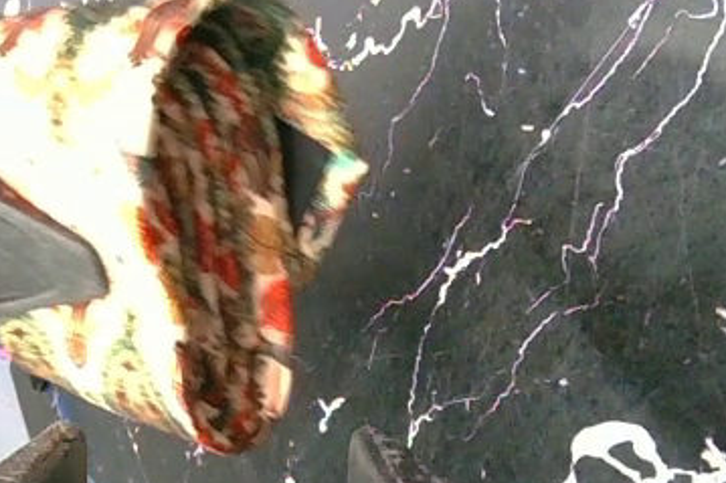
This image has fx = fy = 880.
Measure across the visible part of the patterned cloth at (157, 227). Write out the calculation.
True span ≈ 8.8 cm
Edge pixels: (127, 4), (186, 436)
Span in pixels = √((186 − 127)² + (436 − 4)²) = 436 px
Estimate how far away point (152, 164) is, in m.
0.159
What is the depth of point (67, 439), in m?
0.135
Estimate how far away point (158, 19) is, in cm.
15.5
